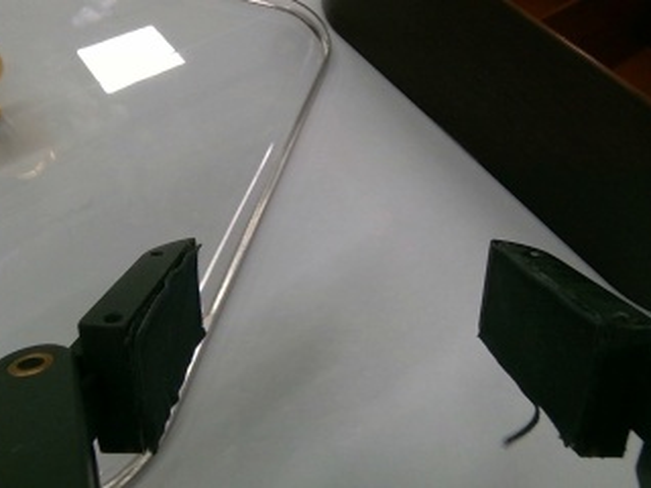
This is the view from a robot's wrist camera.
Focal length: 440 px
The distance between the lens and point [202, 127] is 19.7 cm.
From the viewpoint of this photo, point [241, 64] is 21.7 cm away.
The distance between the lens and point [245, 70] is 21.6 cm.
